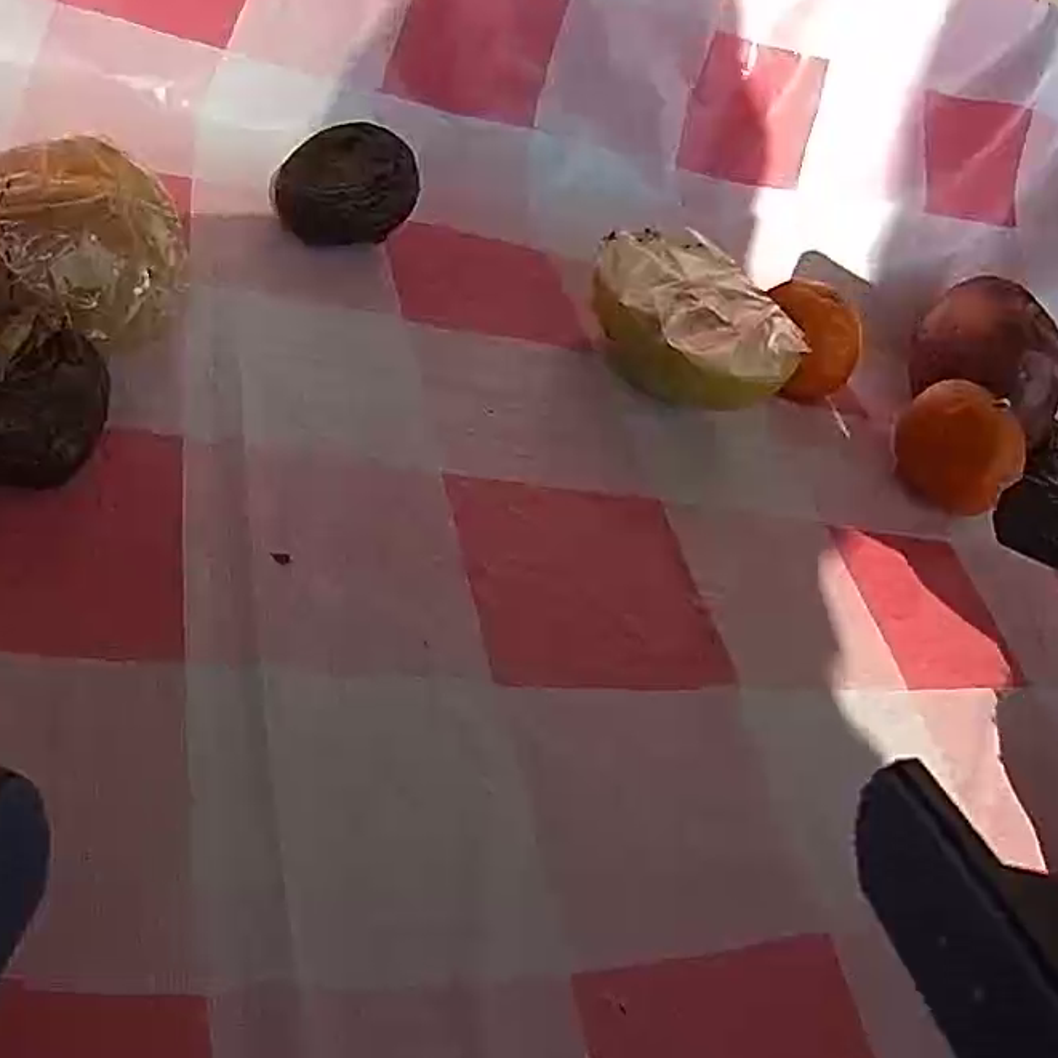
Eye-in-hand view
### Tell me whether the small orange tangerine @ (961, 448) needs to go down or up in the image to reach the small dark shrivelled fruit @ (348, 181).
up

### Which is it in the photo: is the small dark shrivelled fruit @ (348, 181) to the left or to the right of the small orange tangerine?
left

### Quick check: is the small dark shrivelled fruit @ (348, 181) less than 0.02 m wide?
No.

